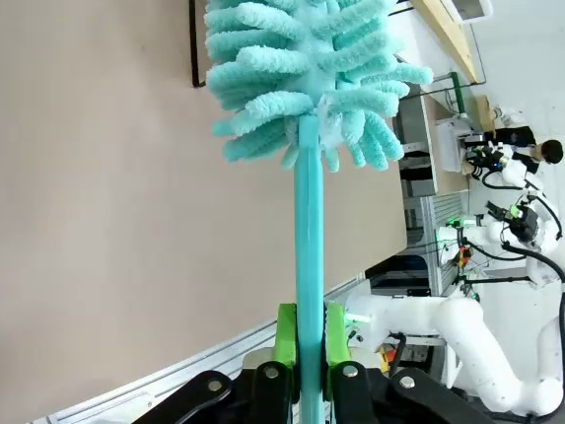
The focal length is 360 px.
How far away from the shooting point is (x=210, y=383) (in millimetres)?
97

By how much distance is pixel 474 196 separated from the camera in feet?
9.29

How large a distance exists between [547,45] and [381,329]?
10.926 ft

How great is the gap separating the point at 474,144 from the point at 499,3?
70.13 inches

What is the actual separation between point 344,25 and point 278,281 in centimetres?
53.4

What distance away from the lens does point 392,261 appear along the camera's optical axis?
2.58m

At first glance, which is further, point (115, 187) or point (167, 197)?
point (167, 197)

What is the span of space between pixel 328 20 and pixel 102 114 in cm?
36.5

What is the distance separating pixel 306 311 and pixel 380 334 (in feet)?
3.15

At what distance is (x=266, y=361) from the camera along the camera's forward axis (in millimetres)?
109

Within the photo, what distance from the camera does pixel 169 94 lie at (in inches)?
18.59

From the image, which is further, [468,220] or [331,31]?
[468,220]

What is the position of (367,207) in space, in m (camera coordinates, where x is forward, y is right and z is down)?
(0.907, 0.219, -0.012)

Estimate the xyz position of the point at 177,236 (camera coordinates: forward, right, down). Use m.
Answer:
(0.469, -0.141, 0.032)

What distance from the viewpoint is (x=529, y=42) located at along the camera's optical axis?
259.1cm

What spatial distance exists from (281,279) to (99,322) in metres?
0.33

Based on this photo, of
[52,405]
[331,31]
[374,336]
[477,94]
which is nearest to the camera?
[331,31]

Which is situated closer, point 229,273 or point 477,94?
point 229,273

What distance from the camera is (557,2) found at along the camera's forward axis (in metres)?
2.26

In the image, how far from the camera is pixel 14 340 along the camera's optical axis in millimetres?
283

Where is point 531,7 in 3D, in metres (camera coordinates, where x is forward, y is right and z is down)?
(2.455, 2.401, -2.031)

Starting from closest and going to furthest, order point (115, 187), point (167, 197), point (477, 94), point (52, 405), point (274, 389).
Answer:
point (274, 389) < point (52, 405) < point (115, 187) < point (167, 197) < point (477, 94)

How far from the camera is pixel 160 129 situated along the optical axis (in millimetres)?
458
